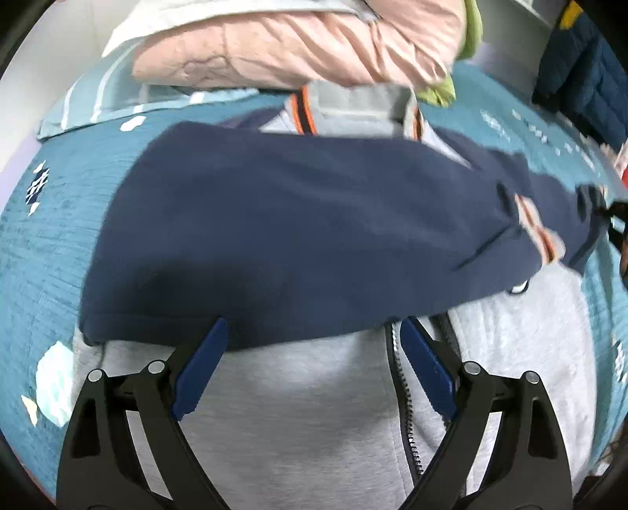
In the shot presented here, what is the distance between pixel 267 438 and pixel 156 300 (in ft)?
0.33

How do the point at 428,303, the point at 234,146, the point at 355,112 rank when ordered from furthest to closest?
the point at 355,112, the point at 234,146, the point at 428,303

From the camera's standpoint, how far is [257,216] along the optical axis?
14.6 cm

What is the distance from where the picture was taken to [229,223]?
0.14 metres

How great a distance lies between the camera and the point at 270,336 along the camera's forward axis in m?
0.12

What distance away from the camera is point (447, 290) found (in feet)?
0.45

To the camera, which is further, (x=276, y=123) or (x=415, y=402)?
(x=276, y=123)

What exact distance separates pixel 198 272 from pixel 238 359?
0.05 meters

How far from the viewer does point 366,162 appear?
0.17 m

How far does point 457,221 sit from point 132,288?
0.23m

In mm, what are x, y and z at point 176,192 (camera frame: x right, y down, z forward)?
(-96, -41, 149)

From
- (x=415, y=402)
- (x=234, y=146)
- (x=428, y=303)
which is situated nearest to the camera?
(x=415, y=402)

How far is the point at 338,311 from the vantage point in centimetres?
12.8

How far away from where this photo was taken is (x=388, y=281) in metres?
0.14

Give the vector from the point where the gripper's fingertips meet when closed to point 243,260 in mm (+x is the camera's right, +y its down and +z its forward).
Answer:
(-38, -29, 4)

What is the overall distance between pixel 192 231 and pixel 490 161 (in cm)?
31.2

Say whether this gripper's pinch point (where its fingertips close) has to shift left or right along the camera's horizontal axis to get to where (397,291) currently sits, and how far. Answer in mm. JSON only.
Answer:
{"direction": "right", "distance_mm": 50}

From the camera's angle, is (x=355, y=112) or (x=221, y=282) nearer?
(x=221, y=282)

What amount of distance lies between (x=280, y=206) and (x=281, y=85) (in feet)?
0.65

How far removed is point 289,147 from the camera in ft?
0.57

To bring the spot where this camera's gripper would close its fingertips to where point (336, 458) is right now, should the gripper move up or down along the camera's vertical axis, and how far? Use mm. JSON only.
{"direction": "down", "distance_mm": 72}

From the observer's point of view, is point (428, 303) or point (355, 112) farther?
point (355, 112)

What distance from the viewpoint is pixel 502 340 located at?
0.402 feet

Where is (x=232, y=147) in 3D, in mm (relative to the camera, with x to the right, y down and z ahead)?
(-62, -79, 168)

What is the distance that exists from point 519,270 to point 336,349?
6.43 inches

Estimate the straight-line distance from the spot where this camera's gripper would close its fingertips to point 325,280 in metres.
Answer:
0.02

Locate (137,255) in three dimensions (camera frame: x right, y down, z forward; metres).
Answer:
(-0.114, 0.003, 0.129)
